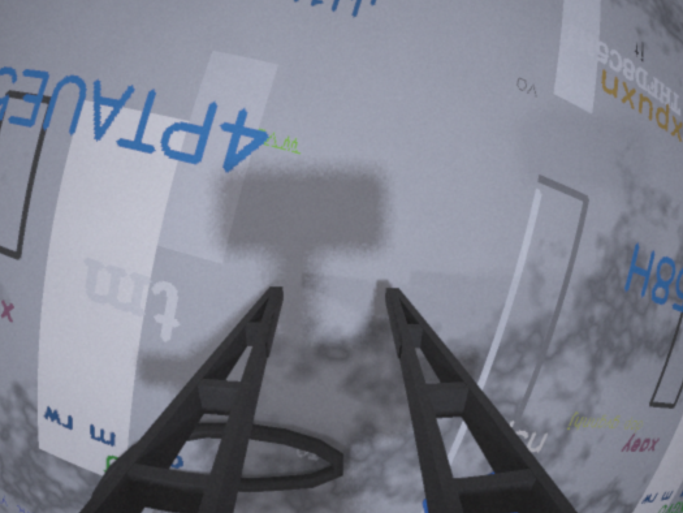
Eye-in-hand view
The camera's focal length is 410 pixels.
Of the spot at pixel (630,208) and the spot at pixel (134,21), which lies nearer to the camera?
The spot at pixel (134,21), it seems.
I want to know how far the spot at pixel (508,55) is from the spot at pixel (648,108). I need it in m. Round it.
Approximately 0.08 m.
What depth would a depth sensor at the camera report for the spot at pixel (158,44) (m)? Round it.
0.12 m, roughly.
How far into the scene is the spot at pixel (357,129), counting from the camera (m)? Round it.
Looks like 0.13 m.
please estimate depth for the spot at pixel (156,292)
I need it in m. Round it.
Close to 0.13 m.
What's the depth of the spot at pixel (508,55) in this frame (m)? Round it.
Looks like 0.13 m.
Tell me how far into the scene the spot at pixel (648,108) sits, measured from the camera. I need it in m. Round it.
Roughly 0.14 m.
